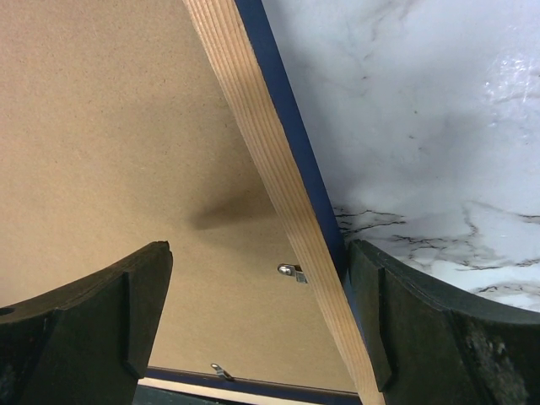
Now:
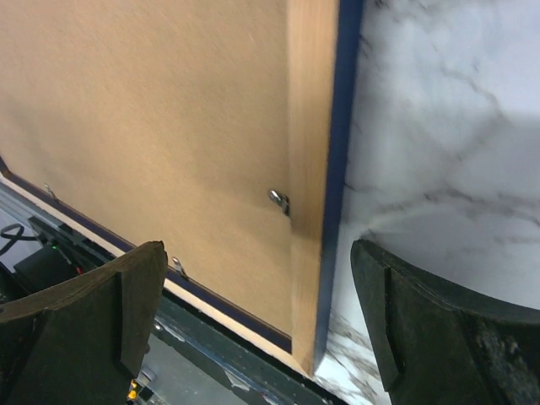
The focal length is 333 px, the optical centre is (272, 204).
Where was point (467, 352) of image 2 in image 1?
on the gripper
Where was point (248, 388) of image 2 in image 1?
out of view
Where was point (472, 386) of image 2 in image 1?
on the gripper
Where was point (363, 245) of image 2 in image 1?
on the gripper
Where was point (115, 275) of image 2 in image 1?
on the gripper
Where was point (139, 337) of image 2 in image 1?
on the gripper
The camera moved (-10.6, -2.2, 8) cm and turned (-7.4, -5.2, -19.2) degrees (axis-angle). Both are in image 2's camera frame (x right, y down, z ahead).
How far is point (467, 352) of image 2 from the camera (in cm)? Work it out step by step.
Same point in image 1: it moves with the camera, so can't triangulate
Depth by eye ~ 6.4 cm
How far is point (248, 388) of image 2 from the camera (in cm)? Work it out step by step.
Same point in image 1: out of view, so can't triangulate
Depth by eye ~ 34.6 cm
